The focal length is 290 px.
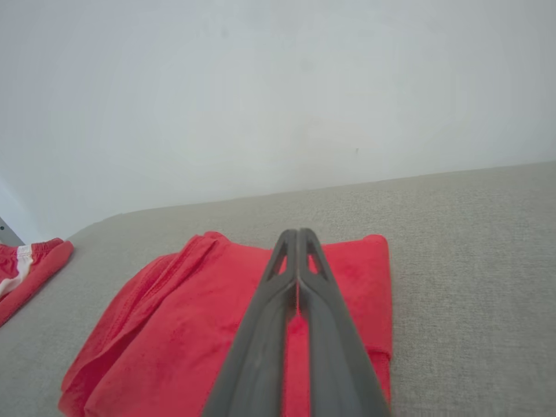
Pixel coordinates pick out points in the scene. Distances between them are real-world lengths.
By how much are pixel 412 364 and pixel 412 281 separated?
68 millimetres

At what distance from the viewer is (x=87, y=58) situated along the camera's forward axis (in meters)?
0.655

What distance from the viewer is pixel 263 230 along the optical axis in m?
0.361

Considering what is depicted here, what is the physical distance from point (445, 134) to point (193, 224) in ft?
1.425

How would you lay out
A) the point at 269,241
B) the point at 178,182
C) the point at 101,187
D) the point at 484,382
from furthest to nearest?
the point at 101,187 > the point at 178,182 > the point at 269,241 > the point at 484,382

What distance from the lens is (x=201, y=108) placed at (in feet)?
2.004

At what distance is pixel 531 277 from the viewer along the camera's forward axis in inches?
6.79

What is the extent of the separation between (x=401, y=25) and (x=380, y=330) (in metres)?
0.453

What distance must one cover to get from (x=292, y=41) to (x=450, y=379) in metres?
0.516

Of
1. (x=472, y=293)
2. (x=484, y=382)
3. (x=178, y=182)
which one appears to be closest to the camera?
(x=484, y=382)

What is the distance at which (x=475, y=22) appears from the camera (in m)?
0.388

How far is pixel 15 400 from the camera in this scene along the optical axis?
246mm

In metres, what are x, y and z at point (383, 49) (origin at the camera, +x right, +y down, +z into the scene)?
(0.165, -0.249, 0.448)

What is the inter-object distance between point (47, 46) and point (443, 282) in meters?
0.884

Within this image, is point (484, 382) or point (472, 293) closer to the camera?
point (484, 382)

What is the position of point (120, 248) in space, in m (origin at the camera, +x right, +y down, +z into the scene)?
(-0.234, 0.060, 0.448)

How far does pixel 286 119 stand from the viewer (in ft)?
1.820

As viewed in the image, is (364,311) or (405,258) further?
(405,258)

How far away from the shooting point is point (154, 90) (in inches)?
24.83

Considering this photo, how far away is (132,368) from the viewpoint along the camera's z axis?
186mm

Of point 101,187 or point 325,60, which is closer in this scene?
point 325,60

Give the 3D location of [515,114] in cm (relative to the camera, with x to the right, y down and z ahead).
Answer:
(37.1, -14.8, 41.4)

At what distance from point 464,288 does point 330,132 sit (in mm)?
403
